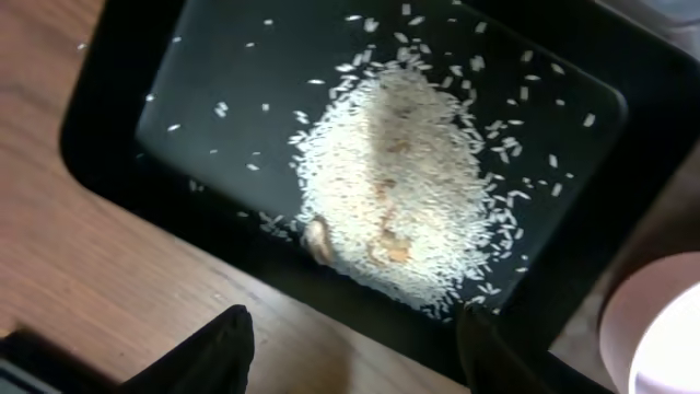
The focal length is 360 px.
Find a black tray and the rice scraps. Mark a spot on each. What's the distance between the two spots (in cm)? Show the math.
Black tray: pixel (219, 66), depth ≈ 20.4 cm
Rice scraps: pixel (400, 186), depth ≈ 20.4 cm
Gap across the image ≈ 12.5 cm
Depth gap = 20.4 - 20.4 = 0.0 cm
Total distance = sqrt(gap across the image^2 + depth gap^2) = sqrt(12.5^2 + 0.0^2) = 12.5 cm
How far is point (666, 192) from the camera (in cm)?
20.1
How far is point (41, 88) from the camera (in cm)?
21.5
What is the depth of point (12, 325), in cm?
24.4
